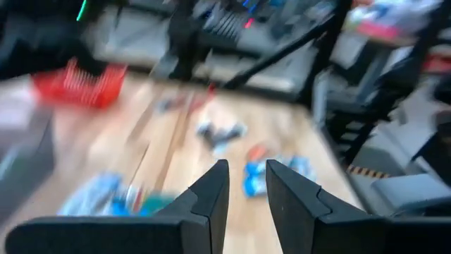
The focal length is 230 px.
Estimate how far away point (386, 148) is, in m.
2.386
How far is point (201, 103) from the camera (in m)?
0.565
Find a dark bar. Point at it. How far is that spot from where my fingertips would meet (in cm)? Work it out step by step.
Where the fingertips would meet: pixel (248, 169), depth ≈ 11.0 cm
Dark bar: pixel (268, 61), depth ≈ 60.2 cm
Forward = object depth - fingertip depth = 60.2 - 11.0 = 49.2 cm
Right of the fingertips ≈ 9.9 cm
Down from the fingertips ≈ -19.9 cm
Total distance = sqrt(forward^2 + right^2 + down^2) = sqrt(49.2^2 + 9.9^2 + (-19.9)^2) = 54.0 cm
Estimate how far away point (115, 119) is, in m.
0.441
